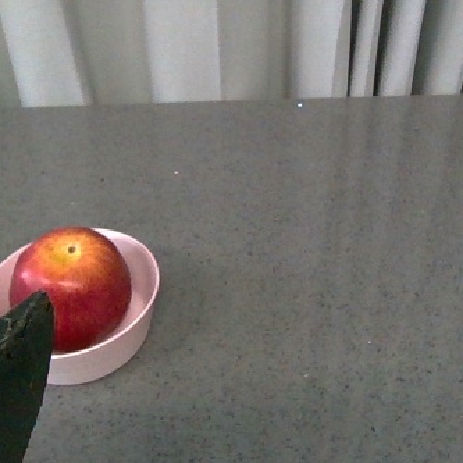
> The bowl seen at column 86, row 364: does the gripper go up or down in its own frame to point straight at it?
Down
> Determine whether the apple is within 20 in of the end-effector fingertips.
Yep
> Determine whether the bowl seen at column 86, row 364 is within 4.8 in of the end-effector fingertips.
Nope
